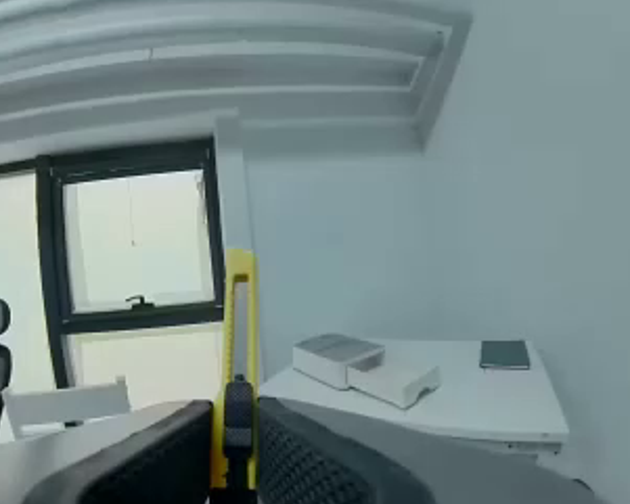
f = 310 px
(1) Compute the norm of the vector from the black slider near (239,425) to the spot at pixel (471,247).
Solution: 1.46m
(2) Tell me how far into the scene the black slider near (239,425) sits, measured from the camera.
Solution: 0.10m
(3) If I'm looking through this camera, how far away is the spot at pixel (363,208)?
Solution: 1.50m
(4) Estimate depth: the spot at pixel (425,105).
Solution: 1.52m
(5) Is the spot at pixel (86,101) in excess of 2m from the lens? True or false?
Solution: false
(6) Which is at less depth: the spot at pixel (15,32) or the spot at pixel (471,247)?
Solution: the spot at pixel (15,32)
